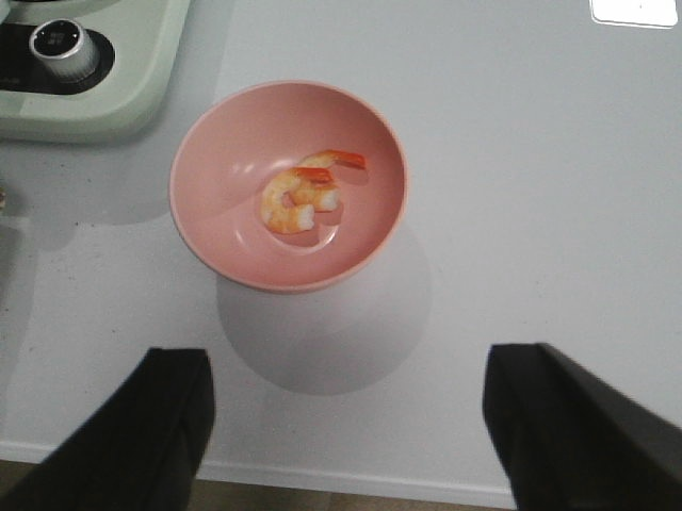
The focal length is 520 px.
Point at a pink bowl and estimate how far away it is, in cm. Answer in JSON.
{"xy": [271, 125], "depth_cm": 33.4}
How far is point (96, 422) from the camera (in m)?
0.09
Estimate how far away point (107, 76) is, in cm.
32.1
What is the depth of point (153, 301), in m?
0.33
